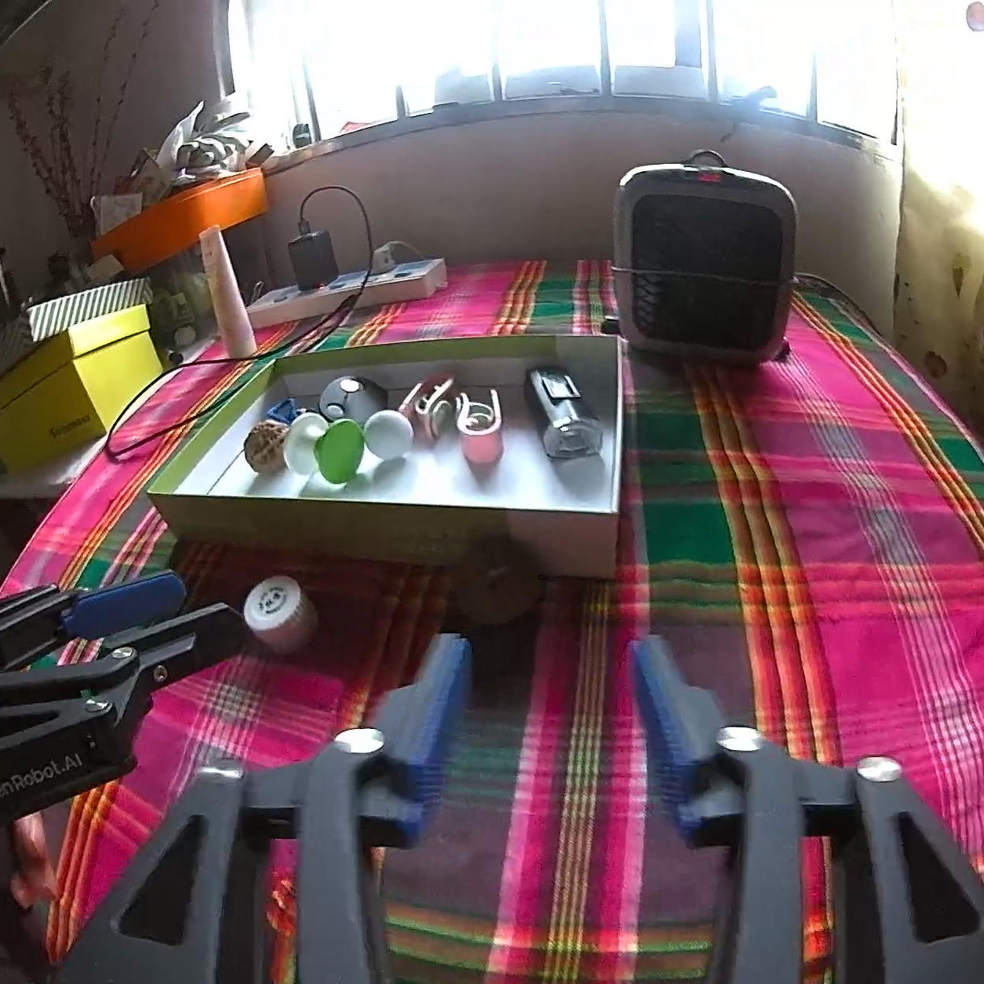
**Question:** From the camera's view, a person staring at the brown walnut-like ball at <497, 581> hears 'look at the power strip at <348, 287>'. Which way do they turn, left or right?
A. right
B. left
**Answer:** B

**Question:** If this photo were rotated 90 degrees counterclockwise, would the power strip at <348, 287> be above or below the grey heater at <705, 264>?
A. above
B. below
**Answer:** B

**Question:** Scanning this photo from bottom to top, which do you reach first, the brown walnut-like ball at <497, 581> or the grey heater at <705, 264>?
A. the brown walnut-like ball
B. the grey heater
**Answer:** A

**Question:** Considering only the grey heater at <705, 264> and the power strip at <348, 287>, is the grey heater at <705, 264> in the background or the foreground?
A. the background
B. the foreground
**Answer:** B

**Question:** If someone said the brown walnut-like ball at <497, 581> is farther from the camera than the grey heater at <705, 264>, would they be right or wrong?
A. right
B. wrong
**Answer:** B

